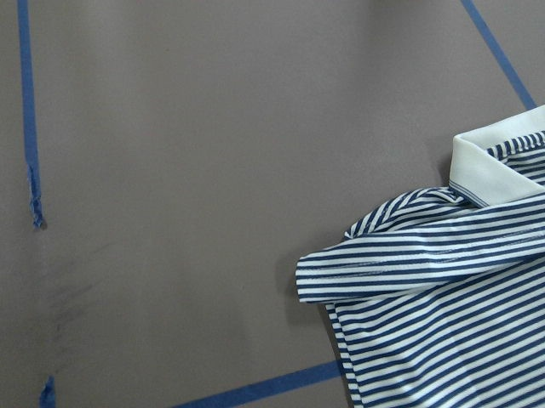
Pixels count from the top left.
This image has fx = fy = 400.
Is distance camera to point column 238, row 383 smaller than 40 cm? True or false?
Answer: True.
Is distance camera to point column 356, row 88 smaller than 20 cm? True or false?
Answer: False.
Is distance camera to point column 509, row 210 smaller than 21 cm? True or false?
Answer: False.
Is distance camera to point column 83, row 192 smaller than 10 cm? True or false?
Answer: False.
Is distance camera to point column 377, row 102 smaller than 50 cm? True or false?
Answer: True.
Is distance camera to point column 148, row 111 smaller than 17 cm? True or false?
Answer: False.
